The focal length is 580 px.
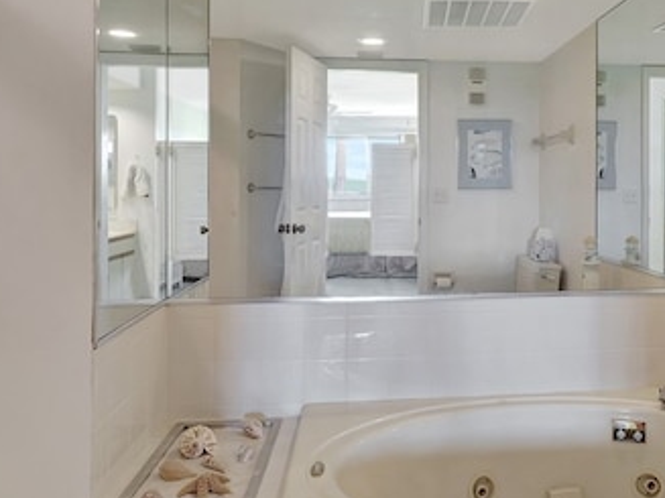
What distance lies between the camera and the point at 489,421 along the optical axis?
5.93 ft

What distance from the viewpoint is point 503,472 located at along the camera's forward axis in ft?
5.96

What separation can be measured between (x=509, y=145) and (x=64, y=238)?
1.65 metres

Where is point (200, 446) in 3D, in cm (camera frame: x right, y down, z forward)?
(-34, 53, 175)

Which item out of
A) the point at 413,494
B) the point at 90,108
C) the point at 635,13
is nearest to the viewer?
the point at 90,108

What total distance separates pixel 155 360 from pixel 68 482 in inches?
17.4

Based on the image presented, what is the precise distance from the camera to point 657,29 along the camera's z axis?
2.17 metres

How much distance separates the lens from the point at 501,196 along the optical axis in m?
2.36

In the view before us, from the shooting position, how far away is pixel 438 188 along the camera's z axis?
2.38m

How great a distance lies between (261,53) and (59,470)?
1.49 meters

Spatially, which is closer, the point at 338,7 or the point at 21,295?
the point at 21,295

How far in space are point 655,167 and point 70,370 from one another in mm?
2223

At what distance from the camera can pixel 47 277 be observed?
4.85ft

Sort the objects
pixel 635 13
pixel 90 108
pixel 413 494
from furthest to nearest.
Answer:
pixel 635 13 > pixel 413 494 > pixel 90 108

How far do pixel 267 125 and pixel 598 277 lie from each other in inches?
55.3

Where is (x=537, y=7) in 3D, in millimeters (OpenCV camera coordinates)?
(847, -1003, 2236)

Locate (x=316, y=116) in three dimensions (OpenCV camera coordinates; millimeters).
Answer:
(-52, -511, 2256)

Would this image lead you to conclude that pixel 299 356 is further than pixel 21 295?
Yes

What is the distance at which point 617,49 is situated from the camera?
2.31 meters

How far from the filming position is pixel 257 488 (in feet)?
5.05

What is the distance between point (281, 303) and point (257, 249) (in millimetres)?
294

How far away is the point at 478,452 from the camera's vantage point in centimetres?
181

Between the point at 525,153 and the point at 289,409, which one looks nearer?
the point at 289,409
